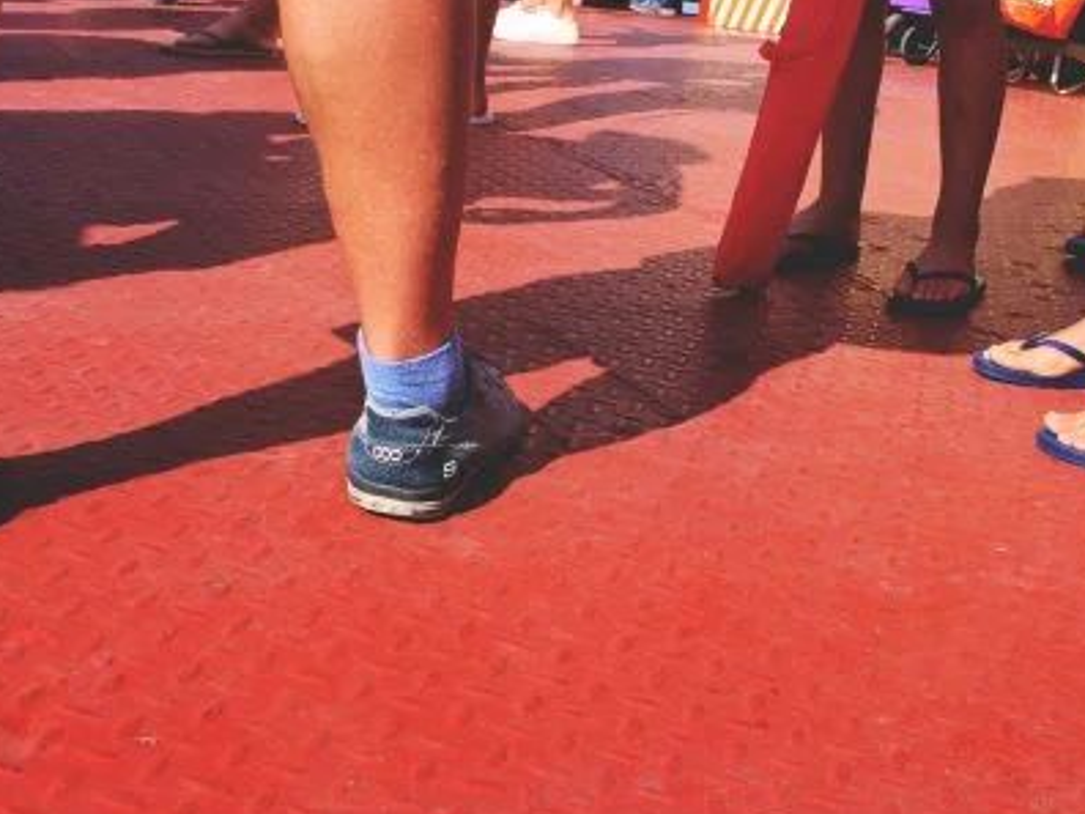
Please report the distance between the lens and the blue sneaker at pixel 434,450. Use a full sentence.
The camera is separated from the blue sneaker at pixel 434,450 by 213 cm.
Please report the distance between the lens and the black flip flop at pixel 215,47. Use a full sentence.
The camera is separated from the black flip flop at pixel 215,47 by 477 cm.
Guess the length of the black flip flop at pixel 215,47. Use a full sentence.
The longest visible dimension of the black flip flop at pixel 215,47 is 24 cm.
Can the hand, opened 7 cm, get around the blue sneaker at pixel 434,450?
no
